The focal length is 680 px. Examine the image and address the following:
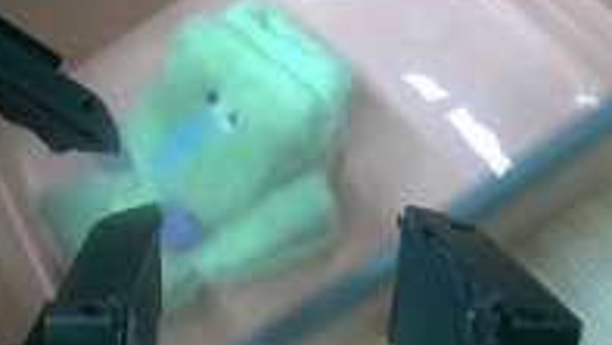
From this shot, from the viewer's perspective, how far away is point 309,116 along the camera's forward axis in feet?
0.69

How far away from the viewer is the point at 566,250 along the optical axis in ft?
0.78

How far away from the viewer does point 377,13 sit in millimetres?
288

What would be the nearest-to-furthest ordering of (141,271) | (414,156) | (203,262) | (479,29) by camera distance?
(141,271)
(203,262)
(414,156)
(479,29)

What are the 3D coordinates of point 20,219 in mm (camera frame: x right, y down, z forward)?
(-120, 19, 271)

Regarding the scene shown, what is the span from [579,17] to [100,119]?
199 mm

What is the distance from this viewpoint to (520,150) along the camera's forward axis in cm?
25.2

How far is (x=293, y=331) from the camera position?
0.15m

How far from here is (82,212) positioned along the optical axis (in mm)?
224

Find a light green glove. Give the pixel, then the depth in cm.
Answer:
(240, 156), 21.4 cm

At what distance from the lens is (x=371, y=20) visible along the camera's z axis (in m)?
0.29

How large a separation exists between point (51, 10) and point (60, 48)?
0.02m

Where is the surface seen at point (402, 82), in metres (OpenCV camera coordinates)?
(0.036, -0.034, 0.272)

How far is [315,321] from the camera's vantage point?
0.498 feet

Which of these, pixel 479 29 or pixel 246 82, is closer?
pixel 246 82

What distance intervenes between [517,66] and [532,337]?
0.682 ft

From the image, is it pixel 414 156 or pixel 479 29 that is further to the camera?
pixel 479 29

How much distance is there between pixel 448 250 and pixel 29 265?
21.5cm
